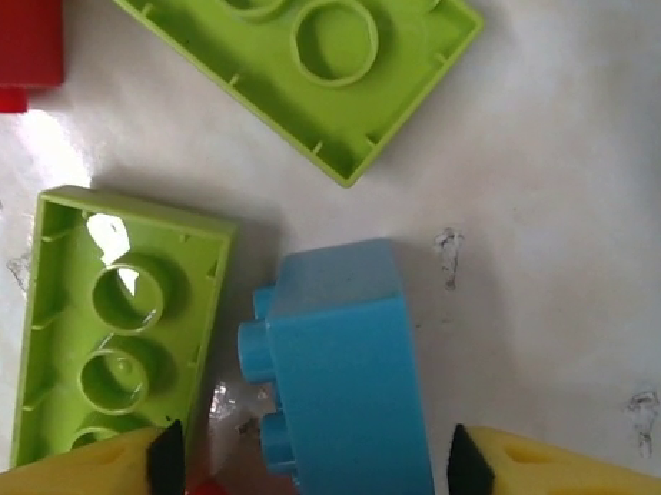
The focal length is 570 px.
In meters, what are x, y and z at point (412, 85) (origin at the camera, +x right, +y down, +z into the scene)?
(0.013, -0.026, 0.090)

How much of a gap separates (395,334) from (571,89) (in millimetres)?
55

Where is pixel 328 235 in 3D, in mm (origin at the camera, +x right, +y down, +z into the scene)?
(0, -2, 104)

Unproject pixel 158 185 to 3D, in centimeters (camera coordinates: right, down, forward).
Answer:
(-3.1, -1.1, 10.1)

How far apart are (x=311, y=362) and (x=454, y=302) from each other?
0.132 ft

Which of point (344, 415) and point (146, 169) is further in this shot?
point (146, 169)

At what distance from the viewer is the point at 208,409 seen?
0.372 ft

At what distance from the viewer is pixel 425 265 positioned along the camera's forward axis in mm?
105

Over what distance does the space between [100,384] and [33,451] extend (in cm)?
2.1

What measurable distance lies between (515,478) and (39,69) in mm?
93

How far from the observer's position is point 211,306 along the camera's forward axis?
0.093m

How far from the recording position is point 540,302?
0.107 metres

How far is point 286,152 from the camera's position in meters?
0.100

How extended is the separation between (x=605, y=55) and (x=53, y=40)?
0.093m

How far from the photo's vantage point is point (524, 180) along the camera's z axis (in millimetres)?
101

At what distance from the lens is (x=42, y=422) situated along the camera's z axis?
0.106 meters

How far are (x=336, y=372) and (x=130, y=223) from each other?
4.5 cm

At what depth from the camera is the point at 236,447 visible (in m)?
0.116

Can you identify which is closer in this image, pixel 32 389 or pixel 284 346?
pixel 284 346

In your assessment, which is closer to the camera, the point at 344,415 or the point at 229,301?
the point at 344,415

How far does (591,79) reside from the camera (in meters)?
0.096
